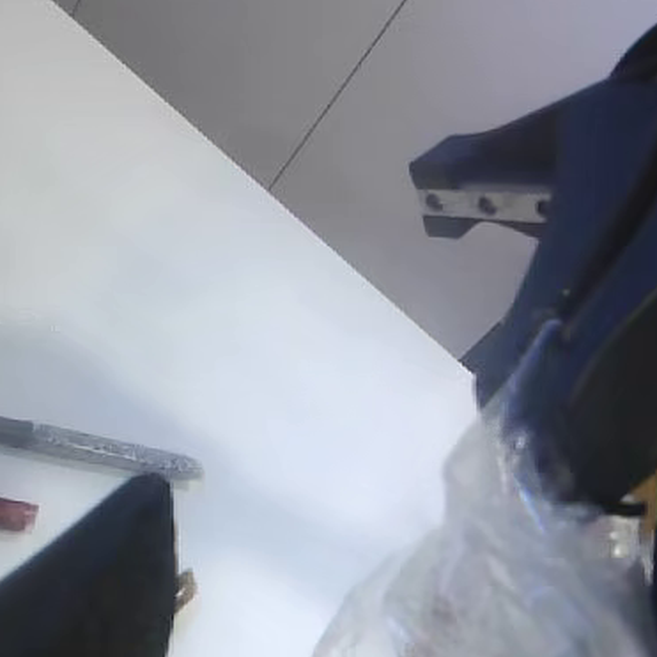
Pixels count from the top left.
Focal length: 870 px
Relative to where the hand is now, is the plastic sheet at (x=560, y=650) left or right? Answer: Easy: right.
